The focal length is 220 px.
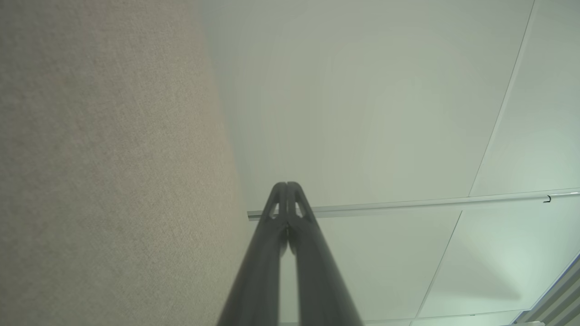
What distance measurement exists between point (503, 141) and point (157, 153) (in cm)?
102.7

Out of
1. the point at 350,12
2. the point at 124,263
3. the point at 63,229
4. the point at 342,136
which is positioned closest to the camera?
the point at 63,229

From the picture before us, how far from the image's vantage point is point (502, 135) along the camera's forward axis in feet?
2.449

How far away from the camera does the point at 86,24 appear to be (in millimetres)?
153

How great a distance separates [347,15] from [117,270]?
2.477 ft

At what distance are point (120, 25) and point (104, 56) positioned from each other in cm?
3.8

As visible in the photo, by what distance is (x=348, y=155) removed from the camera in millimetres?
853

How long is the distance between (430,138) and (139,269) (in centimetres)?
89.5

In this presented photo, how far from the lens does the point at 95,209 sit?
0.500 feet

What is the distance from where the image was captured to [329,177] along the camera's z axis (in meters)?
0.907

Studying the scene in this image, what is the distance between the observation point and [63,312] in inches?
5.01

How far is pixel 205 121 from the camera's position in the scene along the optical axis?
34.8cm

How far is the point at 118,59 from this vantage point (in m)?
0.181

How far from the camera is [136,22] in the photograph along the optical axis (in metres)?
0.206

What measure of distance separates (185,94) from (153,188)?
0.444 ft

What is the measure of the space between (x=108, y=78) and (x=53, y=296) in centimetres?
15.3

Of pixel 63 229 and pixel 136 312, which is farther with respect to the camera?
pixel 136 312

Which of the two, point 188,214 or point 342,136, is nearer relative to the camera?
point 188,214

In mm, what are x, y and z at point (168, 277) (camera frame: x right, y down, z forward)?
(-125, 118, 222)

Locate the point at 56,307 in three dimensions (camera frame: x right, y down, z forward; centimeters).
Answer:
(-14.3, 8.9, 12.4)

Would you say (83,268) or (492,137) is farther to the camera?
(492,137)

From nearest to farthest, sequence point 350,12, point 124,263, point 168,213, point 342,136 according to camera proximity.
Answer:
1. point 124,263
2. point 168,213
3. point 350,12
4. point 342,136

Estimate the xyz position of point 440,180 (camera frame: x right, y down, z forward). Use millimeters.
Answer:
(588, 69, 855)
